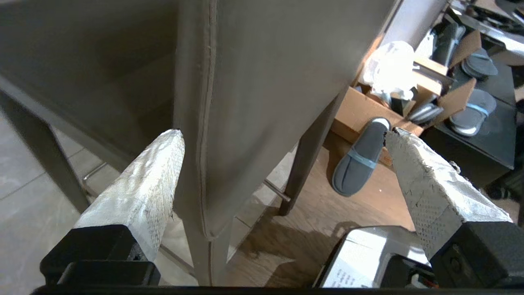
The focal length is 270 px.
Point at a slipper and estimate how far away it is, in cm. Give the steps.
Location: (355, 167)
Edge pixels: (338, 192), (388, 121)
Size in pixels = √((388 − 338)² + (192 − 121)²) = 87 px
Physical size ≈ 28.9 cm
Distance from the camera = focal length × physical size / size in pixels = 270 × 28.9 / 87 = 89.7 cm
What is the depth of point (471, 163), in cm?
85.2
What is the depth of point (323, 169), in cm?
102.4
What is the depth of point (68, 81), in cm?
29.1
